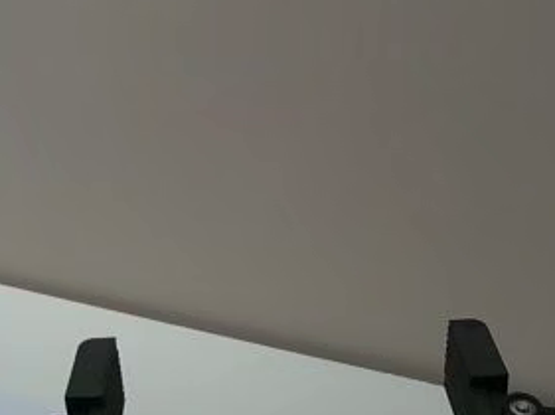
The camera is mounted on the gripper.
Q: Please verify whether the lens is less than 8 inches from the point at (554, 212).
A: nope
Q: Work out how far the point at (226, 382) is from the camera's viewpoint.
A: 18.1 inches.
Q: Distance of the point at (443, 133) from the lens?
A: About 15.6 inches from the camera.
Q: Is the point at (352, 313) nearer to the camera than the point at (469, 165), or the other way round?
A: That's the point at (469, 165).
Q: What distance separates the point at (334, 210) from the camera?
A: It's roughly 17.2 inches from the lens.
